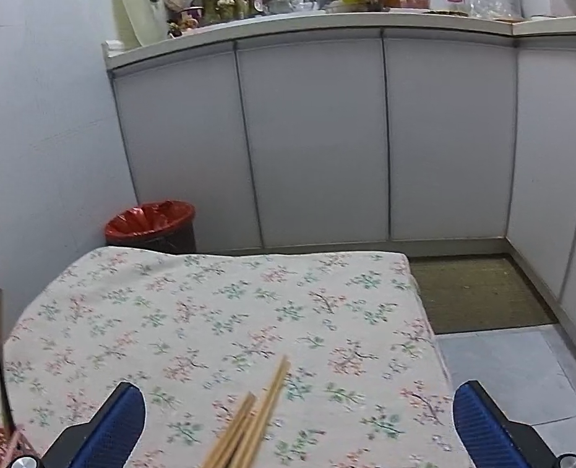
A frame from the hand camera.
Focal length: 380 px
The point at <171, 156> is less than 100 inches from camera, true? yes
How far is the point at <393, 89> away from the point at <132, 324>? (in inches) Straight line: 34.3 inches.
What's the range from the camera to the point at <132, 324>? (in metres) 0.517 metres.
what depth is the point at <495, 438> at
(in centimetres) That's 7.4 centimetres.
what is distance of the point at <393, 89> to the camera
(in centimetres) It's roughly 97.6 centimetres from the lens.
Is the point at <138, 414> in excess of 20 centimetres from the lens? no
